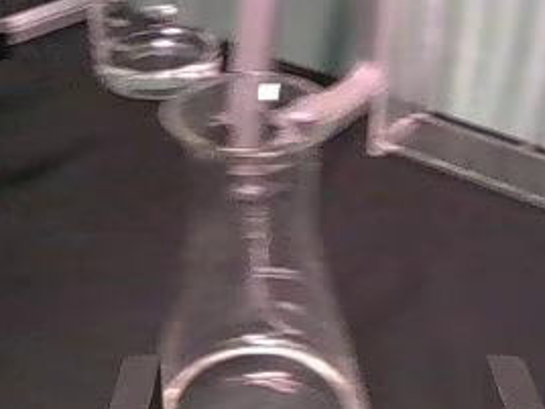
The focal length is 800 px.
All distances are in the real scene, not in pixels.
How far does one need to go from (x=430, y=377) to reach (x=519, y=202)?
0.471ft

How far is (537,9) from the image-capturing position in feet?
1.485

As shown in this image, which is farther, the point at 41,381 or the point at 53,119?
the point at 53,119

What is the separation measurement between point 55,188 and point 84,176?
19 mm

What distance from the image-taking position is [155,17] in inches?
20.64

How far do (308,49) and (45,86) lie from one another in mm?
191

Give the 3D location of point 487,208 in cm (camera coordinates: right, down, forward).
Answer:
(11.7, 0.2, 43.8)

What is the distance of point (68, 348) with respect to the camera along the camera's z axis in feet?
1.157

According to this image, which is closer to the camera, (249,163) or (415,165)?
(249,163)

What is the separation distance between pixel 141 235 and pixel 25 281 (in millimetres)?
62

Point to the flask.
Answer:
(255, 393)

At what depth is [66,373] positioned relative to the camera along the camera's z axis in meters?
0.342

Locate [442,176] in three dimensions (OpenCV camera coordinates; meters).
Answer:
(0.099, -0.017, 0.465)

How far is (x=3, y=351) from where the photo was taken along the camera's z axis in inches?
13.85

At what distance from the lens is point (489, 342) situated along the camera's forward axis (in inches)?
13.99

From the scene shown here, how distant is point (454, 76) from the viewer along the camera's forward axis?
0.512 meters

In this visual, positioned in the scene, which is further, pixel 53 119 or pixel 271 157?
pixel 53 119

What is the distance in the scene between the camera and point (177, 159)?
0.484 meters
